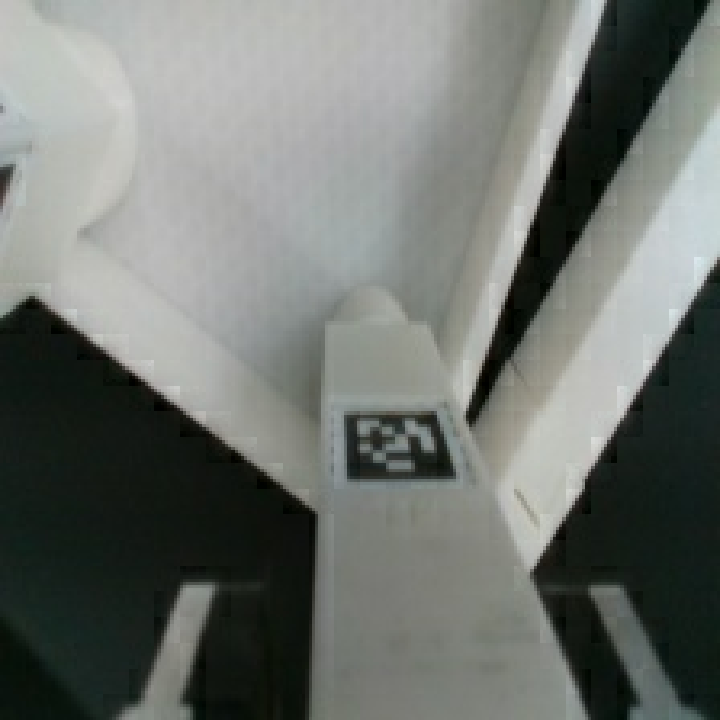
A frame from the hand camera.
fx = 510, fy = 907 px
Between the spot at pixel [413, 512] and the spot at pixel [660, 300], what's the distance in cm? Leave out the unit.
11.2
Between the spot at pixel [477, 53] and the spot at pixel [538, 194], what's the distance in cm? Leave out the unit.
3.8
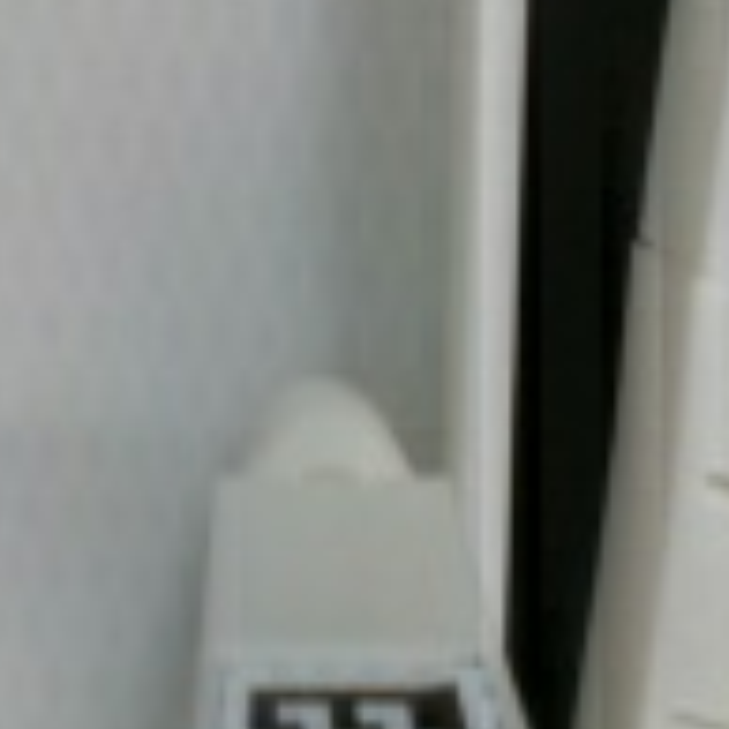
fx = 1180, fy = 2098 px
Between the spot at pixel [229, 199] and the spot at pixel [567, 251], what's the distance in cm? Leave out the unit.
5.4
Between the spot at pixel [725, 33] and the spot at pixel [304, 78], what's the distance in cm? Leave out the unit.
6.1
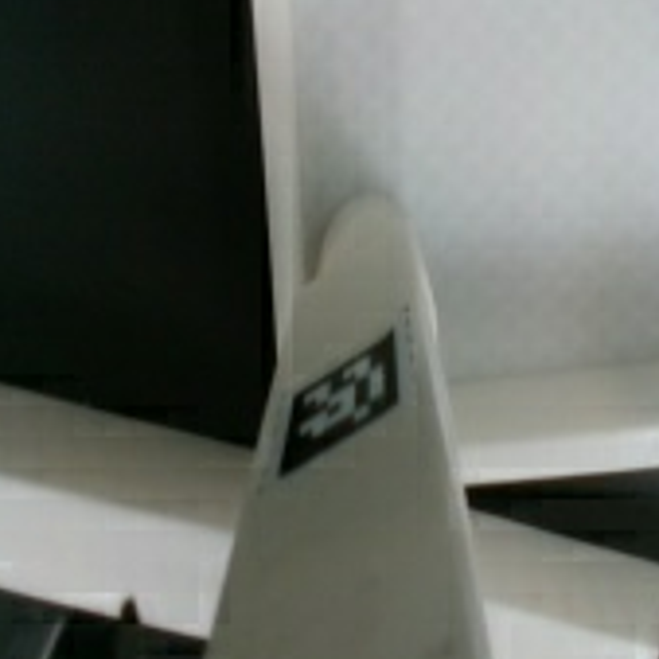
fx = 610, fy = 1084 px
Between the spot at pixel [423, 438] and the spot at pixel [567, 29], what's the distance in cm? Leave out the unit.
11.2
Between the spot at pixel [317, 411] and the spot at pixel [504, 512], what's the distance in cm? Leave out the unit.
11.2
